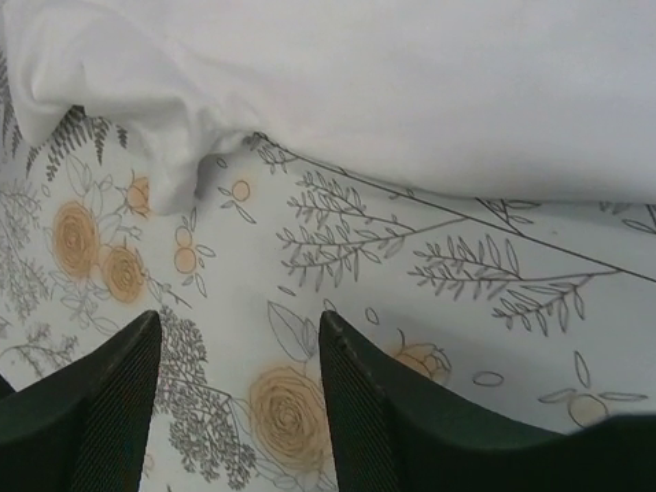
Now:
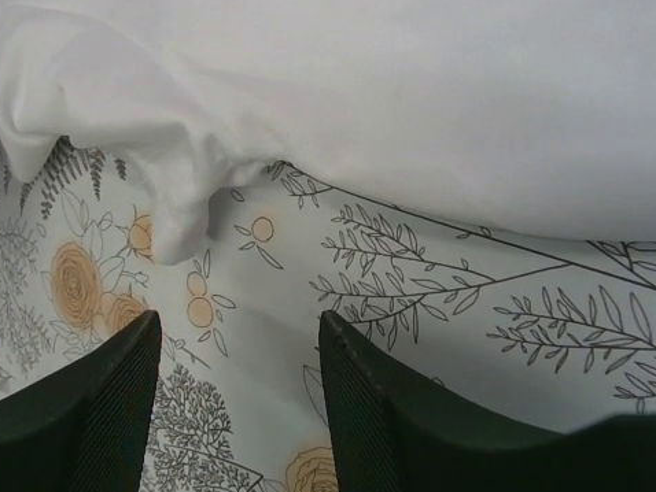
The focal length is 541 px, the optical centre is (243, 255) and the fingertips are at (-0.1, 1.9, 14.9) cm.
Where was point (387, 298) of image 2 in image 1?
[336, 245]
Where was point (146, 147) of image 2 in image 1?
[149, 118]
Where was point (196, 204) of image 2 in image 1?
[189, 165]
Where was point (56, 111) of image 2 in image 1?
[75, 84]
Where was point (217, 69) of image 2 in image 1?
[211, 57]
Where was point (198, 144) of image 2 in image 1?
[193, 116]
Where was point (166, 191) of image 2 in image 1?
[164, 155]
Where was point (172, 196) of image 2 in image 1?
[169, 159]
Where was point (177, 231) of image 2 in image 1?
[172, 186]
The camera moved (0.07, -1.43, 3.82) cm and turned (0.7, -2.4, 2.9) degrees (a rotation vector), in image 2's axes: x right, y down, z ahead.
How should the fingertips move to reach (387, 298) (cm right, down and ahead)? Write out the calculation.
In image 1: (336, 245)
Lens distortion: small
Corrected for the turn = (336, 245) rotated by (-0.7, 2.4, -2.9) degrees = (359, 246)
Parallax in y = 246 - 298 = -52 px
Pixels from centre = 246 - 255 = -9 px
Depth = (focal length * move down - pixels from centre * move ahead) / parallax = (541 * (-1.43) - (-9) * 3.82) / (-52) = (-773.63 - (-34.38)) / (-52) = -739.25 / (-52) = 14.2 cm
Right of the camera = (x - centre x) * depth / focal length = (387 - 243) * 14.2 / 541 = 3.8 cm
Down from the camera = (y - centre y) * depth / focal length = (298 - 255) * 14.2 / 541 = 1.1 cm
Offset = (right, down, depth) - fingertips = (3.8, 1.1, 14.2) - (-0.1, 1.9, 14.9) = (3.9, -0.8, -0.7) cm
Would the fingertips close on that exact spot? maybe
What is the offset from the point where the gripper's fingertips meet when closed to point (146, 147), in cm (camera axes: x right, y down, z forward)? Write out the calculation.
In image 1: (149, 118)
Lens distortion: small
Corrected for the turn = (149, 118) rotated by (-0.7, 2.4, -2.9) degrees = (166, 130)
Parallax in x = 166 - 146 = 20 px
Pixels from centre = 166 - 243 = -77 px
Depth = (focal length * move right - pixels from centre * move ahead) / parallax = (541 * 0.07 - (-77) * 3.82) / 20 = (37.87 - (-294.14)) / 20 = 332.01 / 20 = 16.6 cm
Right of the camera = (x - centre x) * depth / focal length = (146 - 243) * 16.6 / 541 = -3.0 cm
Down from the camera = (y - centre y) * depth / focal length = (147 - 255) * 16.6 / 541 = -3.3 cm
Offset = (right, down, depth) - fingertips = (-3.0, -3.3, 16.6) - (-0.1, 1.9, 14.9) = (-2.9, -5.2, 1.7) cm
Would the fingertips close on that exact spot? no
